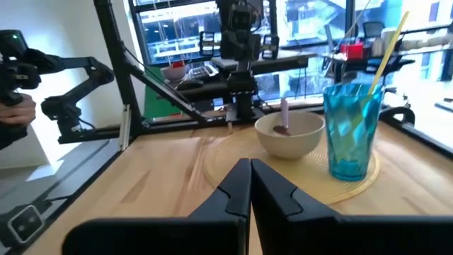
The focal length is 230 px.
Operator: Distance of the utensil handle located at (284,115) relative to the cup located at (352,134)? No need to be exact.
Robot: approx 194 mm
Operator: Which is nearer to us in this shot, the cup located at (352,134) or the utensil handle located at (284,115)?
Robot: The cup is nearer.
